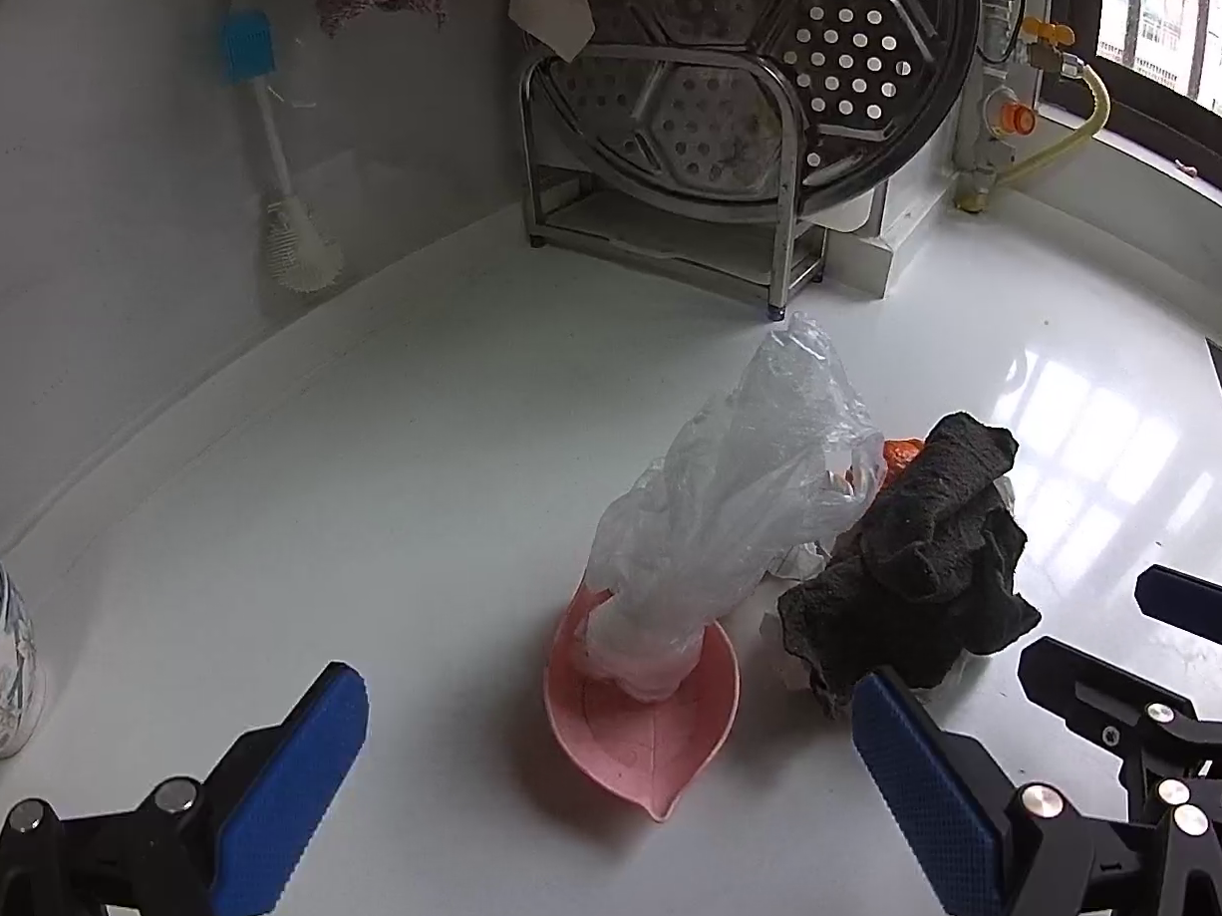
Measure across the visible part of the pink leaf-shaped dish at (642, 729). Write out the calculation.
True span ≈ 6.3 cm
Opposite edges: (543, 681), (729, 734)
Apparent span = √((729 - 543)² + (734 - 681)²) = 193 px
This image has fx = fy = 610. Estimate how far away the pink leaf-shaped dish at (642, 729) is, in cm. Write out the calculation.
Depth = focal length · true span / apparent span = 610 · 6.3 / 193 = 19.9 cm
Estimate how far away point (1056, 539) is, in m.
0.244
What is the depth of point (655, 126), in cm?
34.4
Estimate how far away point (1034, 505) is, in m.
0.259
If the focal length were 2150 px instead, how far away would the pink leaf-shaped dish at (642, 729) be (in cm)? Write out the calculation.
Depth = focal length · true span / apparent span = 2150 · 6.3 / 193 = 70.2 cm
